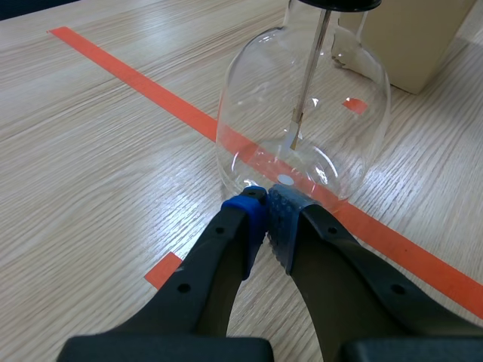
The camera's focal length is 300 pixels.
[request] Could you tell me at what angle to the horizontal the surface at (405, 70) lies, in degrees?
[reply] 90
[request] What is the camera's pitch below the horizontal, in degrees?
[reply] 49
